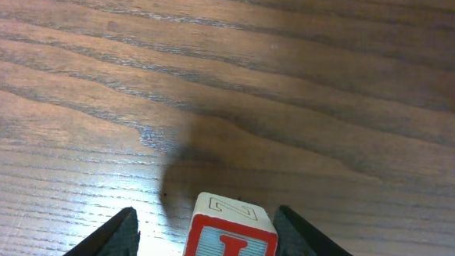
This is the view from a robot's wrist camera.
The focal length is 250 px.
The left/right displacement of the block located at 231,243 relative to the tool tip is 1.0 centimeters to the right.
